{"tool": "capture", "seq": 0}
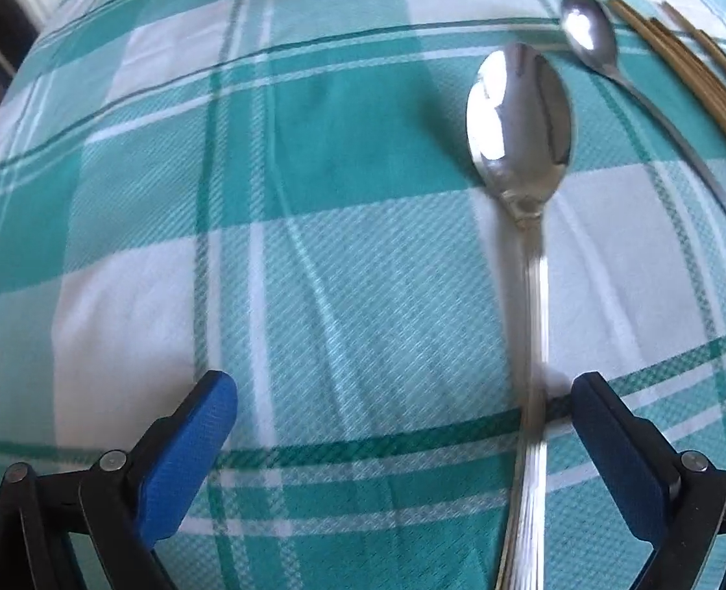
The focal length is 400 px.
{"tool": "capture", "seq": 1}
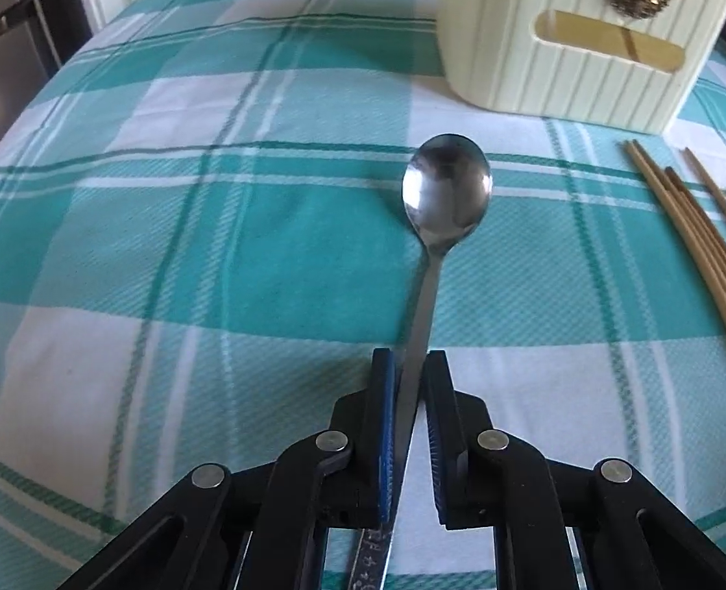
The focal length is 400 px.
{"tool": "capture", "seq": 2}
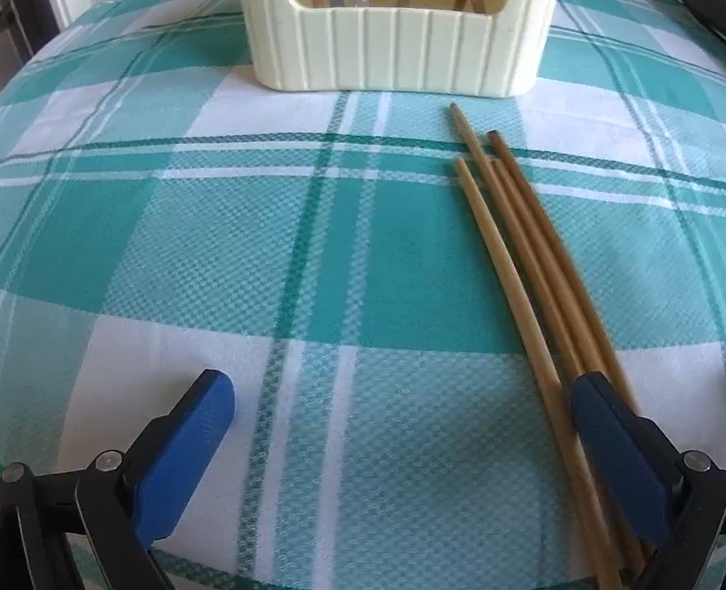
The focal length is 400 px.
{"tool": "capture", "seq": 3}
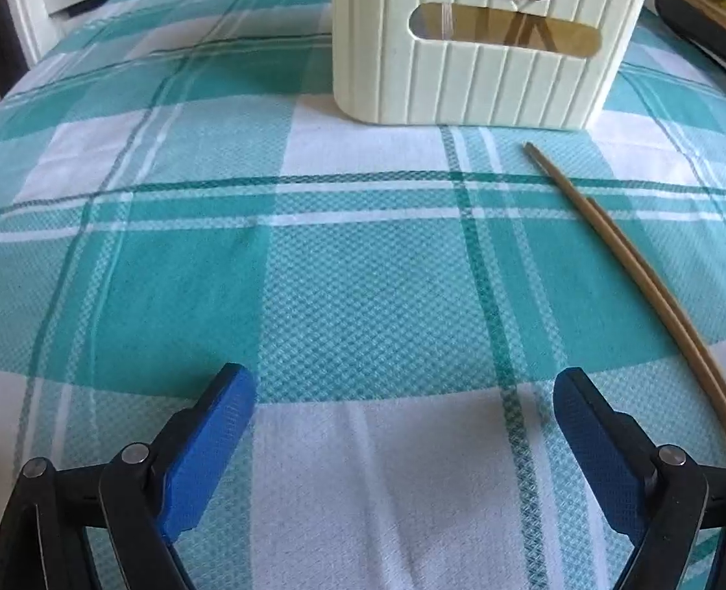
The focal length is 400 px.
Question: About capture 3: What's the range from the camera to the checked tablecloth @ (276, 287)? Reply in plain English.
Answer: The checked tablecloth @ (276, 287) lies at roughly 0.137m from the camera.

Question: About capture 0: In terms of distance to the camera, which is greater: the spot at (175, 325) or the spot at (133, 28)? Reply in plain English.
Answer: Out of the spot at (175, 325) and the spot at (133, 28), the one further from the camera is the spot at (133, 28).

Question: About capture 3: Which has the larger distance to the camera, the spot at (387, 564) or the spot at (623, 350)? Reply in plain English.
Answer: Between the spot at (387, 564) and the spot at (623, 350), the greater distance from the camera belongs to the spot at (623, 350).

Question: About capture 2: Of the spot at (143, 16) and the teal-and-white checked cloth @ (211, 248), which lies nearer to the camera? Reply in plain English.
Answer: Of the two, the spot at (143, 16) and the teal-and-white checked cloth @ (211, 248), the one nearest the camera is the teal-and-white checked cloth @ (211, 248).

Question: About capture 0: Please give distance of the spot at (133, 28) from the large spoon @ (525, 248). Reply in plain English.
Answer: The real-world distance between the spot at (133, 28) and the large spoon @ (525, 248) is approximately 0.278m.

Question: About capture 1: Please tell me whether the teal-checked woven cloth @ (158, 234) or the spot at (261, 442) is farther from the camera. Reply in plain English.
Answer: As for the teal-checked woven cloth @ (158, 234) and the spot at (261, 442), the farther away is the teal-checked woven cloth @ (158, 234).

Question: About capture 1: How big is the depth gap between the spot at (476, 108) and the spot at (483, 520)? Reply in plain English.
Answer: The distance from the camera to the spot at (476, 108) minus the distance to the spot at (483, 520) comes out to 0.126m.

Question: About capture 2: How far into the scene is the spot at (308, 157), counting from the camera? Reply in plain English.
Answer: The camera depth at the spot at (308, 157) is 0.163m.

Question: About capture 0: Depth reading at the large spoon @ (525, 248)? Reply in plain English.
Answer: Looking through the camera, the large spoon @ (525, 248) is about 0.121m away.

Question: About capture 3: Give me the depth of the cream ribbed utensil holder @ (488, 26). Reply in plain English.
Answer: The cream ribbed utensil holder @ (488, 26) appears at a camera distance of 0.140m.

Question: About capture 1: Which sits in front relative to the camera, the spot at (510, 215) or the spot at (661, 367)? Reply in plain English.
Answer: Between the spot at (510, 215) and the spot at (661, 367), the one that comes first in depth is the spot at (661, 367).

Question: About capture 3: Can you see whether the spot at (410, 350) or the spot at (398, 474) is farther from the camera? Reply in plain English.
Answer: Comparing how far the spot at (410, 350) and the spot at (398, 474) are from the camera, the farther is the spot at (410, 350).

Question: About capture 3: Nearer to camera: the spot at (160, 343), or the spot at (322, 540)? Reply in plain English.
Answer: Of the spot at (160, 343) and the spot at (322, 540), the shallower in depth is the spot at (322, 540).

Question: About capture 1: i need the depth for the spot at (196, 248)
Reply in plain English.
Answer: The z-distance from the camera to the spot at (196, 248) is 0.152m.

